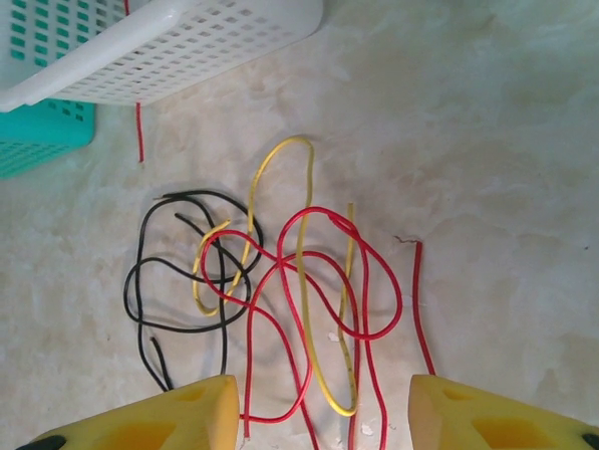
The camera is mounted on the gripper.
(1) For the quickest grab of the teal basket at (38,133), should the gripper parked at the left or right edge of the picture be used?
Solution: left
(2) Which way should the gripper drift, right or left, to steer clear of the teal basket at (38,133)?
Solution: right
